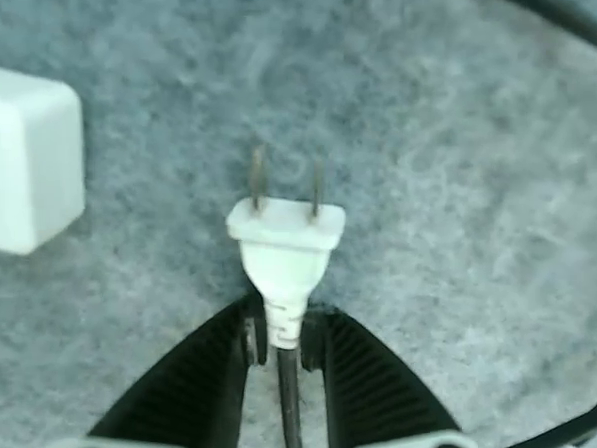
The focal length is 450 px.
Q1. What is the distance between the camera and the plug at 284,240? I need it in mm. A rough figure will do.
A1. Approximately 90mm.

Q2. the surface at 158,344 further from lens than the surface at 504,152
True or false?
A2. true

Q3. Can you tell how far the surface at 510,371 is from the camera? I need it in mm. A rough figure will do.
A3. Roughly 112mm.

Q4. Along the viewing direction, how far away is the surface at 395,409? I need it in mm. A rough figure will do.
A4. Approximately 86mm.

Q5. From where the camera is, is the surface at 494,97 the more distant one compared to the surface at 34,399? True or false?
A5. false

Q6. What is the distance between the camera and the surface at 169,57? I need it in mm. A rough figure will do.
A6. Around 81mm.

Q7. what's the real distance the surface at 169,57 to the surface at 34,399
I need it in mm. A rough figure will do.
A7. About 104mm.

